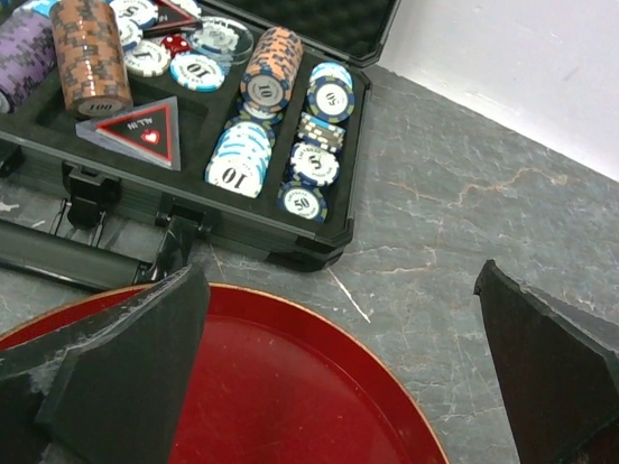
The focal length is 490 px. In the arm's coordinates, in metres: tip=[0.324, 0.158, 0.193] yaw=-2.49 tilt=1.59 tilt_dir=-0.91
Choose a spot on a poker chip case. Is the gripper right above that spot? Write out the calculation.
Poker chip case: at (20, 144)
Going straight down, the gripper lands at: (231, 437)
Gap right in the image ≈ -0.154 m
Gap up in the image ≈ 0.131 m
Image right, in the arm's axes = (cos(yaw), sin(yaw)) = (cos(-2.49), sin(-2.49)) = (-0.795, -0.606)
Image up, in the arm's axes = (-sin(yaw), cos(yaw)) = (0.606, -0.795)
Move = gap right * image right + gap up * image up = -0.154 * (-0.795, -0.606) + 0.131 * (0.606, -0.795) = (0.202, -0.011) m
New position = tip + move = (0.324, 0.158) + (0.202, -0.011) = (0.526, 0.147) m
Length of the move = sqrt(0.202^2 + (-0.011)^2) = 0.202 m
Lined up (within 0.02 m)? 0.202 >= 0.02, so no
